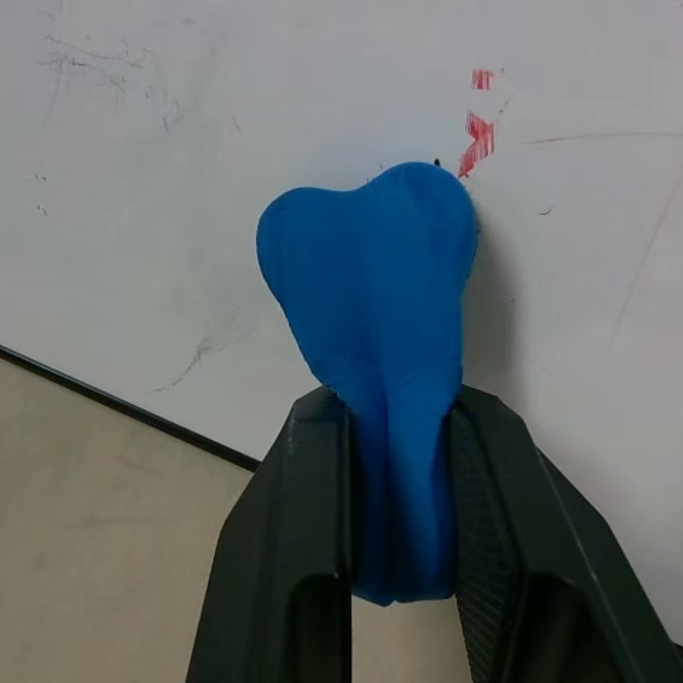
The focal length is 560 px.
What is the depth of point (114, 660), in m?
0.126
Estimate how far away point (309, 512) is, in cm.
6.5
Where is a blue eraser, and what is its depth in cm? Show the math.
Pixel: (366, 266)
Opposite edges: (356, 190), (450, 591)
Size in the image = sqrt((450 - 356)^2 + (591 - 190)^2) = 412 px
Physical size ≈ 6.3 cm
Depth = focal length * physical size / size in the image = 560 * 6.3 / 412 = 8.6 cm
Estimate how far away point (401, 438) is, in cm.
8.2
